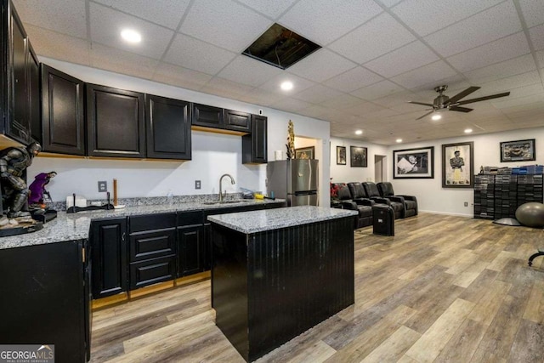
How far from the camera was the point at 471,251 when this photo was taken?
3965 mm

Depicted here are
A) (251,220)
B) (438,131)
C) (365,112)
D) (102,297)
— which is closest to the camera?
(251,220)

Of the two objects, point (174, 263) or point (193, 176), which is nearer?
point (174, 263)

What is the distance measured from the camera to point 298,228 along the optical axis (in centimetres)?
191

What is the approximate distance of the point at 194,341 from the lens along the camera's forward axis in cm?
185

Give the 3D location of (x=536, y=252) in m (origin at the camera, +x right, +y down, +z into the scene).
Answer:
(3.96, 1.07, 3.52)

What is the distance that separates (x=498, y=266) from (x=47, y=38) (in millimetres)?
5942

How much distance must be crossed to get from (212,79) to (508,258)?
510cm

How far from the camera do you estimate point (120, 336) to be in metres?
1.92

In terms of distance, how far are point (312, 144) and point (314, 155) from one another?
2.22 feet

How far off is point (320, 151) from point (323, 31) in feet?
11.0

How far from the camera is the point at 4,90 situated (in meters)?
1.36

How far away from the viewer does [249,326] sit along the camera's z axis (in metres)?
1.64

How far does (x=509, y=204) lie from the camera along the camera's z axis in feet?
20.4

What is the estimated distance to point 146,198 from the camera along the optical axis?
3104mm

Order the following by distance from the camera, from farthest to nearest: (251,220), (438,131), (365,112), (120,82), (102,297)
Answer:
(438,131), (365,112), (120,82), (102,297), (251,220)

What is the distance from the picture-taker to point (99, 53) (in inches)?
97.7

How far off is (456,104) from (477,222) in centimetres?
459

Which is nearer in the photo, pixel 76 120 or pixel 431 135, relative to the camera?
pixel 76 120

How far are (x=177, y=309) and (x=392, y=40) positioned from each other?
3.35 metres

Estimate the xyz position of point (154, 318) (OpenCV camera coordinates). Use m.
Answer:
(-1.09, 1.26, 2.17)

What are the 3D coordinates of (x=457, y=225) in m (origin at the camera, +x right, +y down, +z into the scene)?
(4.70, 1.12, 5.96)

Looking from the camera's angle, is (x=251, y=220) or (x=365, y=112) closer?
(x=251, y=220)
